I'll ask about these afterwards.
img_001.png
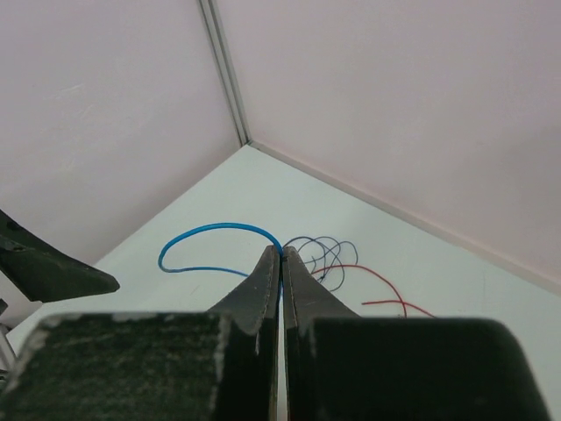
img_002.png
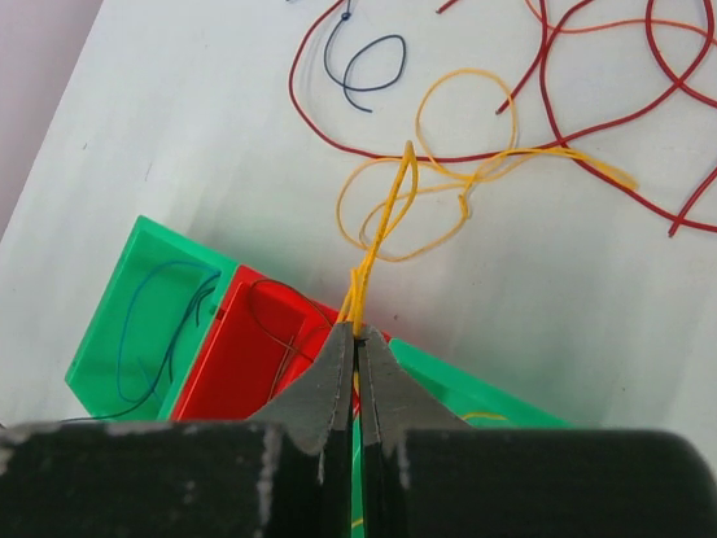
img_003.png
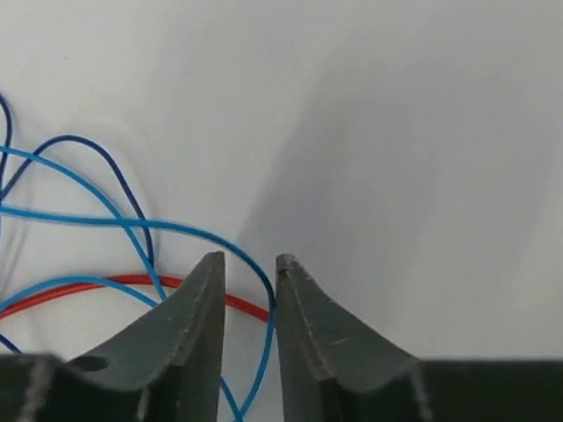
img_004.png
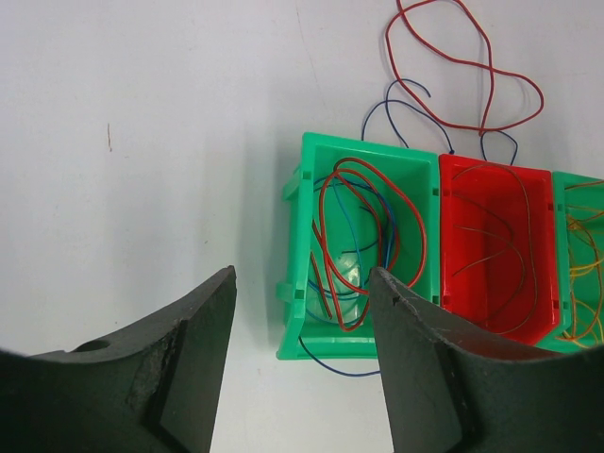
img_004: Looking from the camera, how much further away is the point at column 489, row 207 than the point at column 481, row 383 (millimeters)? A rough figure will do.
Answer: 336 mm
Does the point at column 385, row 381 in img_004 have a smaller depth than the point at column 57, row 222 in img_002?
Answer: yes
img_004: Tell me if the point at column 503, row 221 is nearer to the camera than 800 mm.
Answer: yes
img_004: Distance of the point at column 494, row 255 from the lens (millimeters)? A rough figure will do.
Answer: 391 mm
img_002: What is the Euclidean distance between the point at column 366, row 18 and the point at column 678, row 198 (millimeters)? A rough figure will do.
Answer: 293 mm
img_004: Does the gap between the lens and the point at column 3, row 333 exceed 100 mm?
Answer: yes
